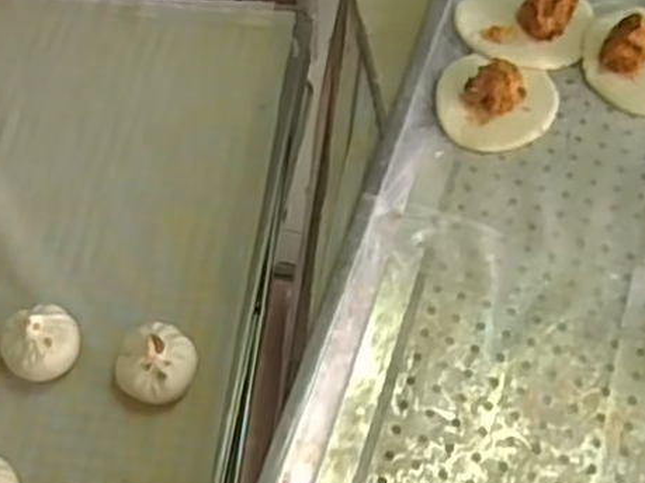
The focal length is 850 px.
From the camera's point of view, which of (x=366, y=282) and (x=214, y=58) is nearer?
(x=366, y=282)

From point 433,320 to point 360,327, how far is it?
50 millimetres

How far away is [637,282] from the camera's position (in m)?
0.599

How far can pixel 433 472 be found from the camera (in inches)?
21.00

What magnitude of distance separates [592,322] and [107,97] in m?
0.415

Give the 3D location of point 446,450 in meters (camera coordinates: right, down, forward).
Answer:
(0.074, 0.129, 0.541)

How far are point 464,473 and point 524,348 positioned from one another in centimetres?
9.3

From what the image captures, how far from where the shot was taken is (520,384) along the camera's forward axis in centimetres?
56.2

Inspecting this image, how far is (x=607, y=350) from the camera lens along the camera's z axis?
1.884 feet

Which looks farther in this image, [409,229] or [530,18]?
[530,18]

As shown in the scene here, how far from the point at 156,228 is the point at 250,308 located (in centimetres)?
10.2

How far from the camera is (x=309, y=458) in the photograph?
52.4 centimetres

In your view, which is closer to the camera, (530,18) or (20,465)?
(20,465)

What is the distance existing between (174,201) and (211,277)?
7.4 centimetres

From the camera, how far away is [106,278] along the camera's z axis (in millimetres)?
625

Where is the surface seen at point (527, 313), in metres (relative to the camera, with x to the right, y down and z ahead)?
(0.133, 0.048, 0.585)

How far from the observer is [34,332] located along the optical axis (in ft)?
1.848

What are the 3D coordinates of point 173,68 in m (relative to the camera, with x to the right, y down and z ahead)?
(-0.130, -0.149, 0.715)

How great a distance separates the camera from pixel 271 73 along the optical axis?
2.330 feet

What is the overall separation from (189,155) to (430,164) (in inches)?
7.58

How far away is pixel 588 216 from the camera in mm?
620
